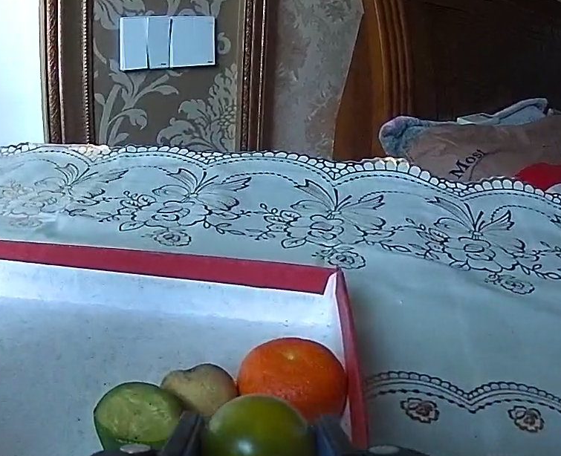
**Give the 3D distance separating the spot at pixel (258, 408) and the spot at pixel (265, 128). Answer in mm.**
1031 millimetres

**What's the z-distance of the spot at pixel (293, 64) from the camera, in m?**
1.111 metres

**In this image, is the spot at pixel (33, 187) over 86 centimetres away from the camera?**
no

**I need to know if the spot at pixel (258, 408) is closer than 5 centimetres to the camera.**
no

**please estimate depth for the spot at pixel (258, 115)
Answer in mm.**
1052 millimetres

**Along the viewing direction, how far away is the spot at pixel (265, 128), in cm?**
112.4 centimetres

